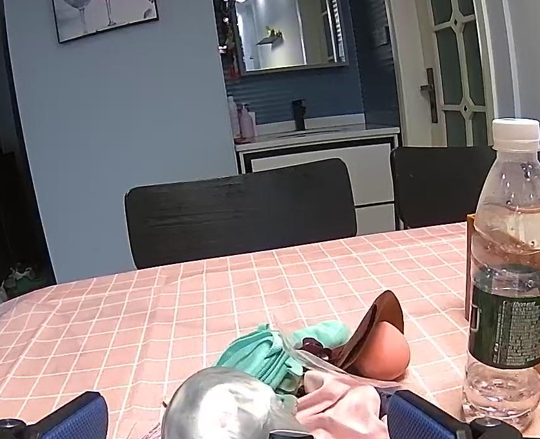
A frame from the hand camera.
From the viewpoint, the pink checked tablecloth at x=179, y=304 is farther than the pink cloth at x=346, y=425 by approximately 13.3 inches.
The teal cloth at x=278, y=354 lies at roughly 14.1 inches from the camera.
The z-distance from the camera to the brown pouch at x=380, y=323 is 16.4 inches.
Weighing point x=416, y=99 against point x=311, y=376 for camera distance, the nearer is point x=311, y=376.
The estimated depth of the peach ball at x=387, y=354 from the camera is 15.7 inches.
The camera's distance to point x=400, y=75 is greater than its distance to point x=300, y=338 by 66.4 inches.
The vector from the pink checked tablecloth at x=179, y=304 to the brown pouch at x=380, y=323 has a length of 12.9 inches.
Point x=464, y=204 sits 36.9 inches from the camera.
